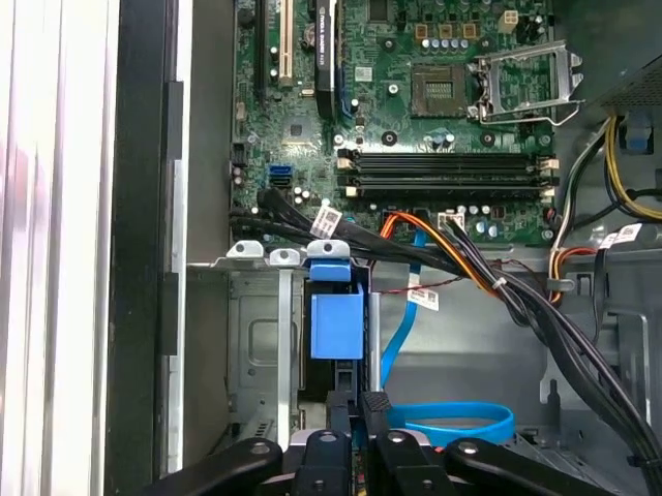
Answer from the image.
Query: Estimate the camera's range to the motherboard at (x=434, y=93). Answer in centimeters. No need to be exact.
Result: 31 cm
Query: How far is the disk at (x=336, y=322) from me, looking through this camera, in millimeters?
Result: 166 mm
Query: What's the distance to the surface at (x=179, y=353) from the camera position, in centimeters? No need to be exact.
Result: 16 cm
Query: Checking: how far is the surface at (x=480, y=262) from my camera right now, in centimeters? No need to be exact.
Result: 25 cm
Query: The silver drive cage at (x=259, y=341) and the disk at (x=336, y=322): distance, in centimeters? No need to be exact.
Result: 17 cm
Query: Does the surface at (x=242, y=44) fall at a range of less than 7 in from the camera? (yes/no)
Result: no
